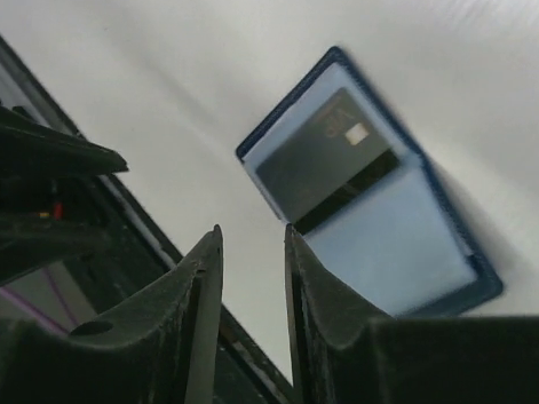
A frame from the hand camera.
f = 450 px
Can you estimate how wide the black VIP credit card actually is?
Probably around 5.5 cm.
